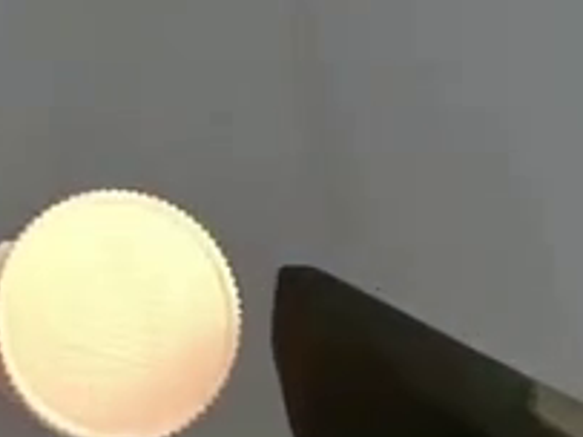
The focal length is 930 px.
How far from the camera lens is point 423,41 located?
18.8cm

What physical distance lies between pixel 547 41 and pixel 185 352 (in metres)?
0.129

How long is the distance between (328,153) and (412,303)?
0.098ft

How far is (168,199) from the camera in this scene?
0.534 feet

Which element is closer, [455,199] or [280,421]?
[280,421]

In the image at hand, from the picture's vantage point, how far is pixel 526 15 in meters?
0.198

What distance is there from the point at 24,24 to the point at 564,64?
106mm

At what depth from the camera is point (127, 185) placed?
0.527 feet

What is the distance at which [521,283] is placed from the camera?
0.609ft

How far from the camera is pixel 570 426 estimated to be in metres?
0.078

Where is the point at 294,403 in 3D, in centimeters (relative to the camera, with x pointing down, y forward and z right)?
(2.0, 10.6, 0.0)

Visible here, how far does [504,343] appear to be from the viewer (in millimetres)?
182

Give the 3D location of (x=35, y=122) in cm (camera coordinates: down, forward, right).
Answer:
(-1.6, 15.6, -4.4)

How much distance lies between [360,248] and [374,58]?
0.119ft

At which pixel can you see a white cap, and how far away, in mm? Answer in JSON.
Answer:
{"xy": [113, 323], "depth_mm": 90}

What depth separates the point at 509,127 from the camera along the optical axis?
191 mm
